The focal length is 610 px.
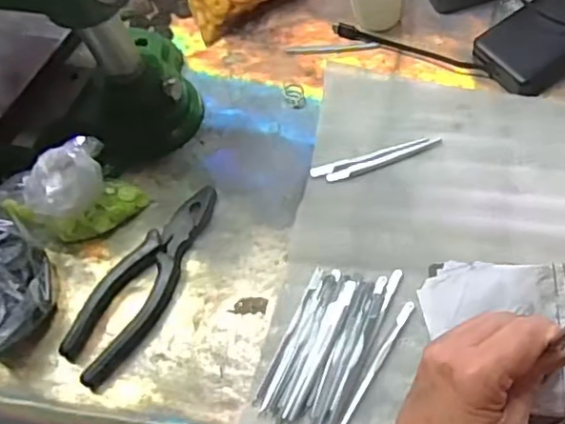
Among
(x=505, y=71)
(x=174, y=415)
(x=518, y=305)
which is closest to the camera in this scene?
(x=518, y=305)

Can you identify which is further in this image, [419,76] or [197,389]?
[419,76]

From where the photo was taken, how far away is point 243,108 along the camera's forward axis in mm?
575

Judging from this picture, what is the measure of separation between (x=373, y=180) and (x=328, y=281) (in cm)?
9.7

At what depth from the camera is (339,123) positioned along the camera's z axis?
540 millimetres

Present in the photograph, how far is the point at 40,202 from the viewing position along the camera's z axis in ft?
1.62

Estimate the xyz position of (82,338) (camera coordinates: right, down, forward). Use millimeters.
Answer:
(-142, 93, 491)

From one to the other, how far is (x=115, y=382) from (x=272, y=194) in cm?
18.2

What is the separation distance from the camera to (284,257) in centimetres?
49.4

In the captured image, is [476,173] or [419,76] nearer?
[476,173]

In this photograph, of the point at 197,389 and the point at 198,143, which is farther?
the point at 198,143

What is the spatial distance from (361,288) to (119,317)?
0.610ft

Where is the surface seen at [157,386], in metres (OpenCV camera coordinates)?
(-0.084, 0.123, 0.460)

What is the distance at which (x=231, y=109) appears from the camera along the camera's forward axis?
576 millimetres

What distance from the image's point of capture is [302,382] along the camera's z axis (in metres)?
0.43

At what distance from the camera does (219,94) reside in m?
0.59

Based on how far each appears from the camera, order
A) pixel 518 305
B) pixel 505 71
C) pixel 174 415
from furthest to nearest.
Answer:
pixel 505 71 > pixel 174 415 > pixel 518 305

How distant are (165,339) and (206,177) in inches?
5.51

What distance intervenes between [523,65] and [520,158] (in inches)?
3.68

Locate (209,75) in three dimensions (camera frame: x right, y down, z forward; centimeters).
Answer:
(-6.5, -13.0, 60.4)

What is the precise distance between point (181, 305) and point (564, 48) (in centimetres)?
39.6

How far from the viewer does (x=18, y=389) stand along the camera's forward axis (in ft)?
1.59

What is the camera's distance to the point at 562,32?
0.51 m
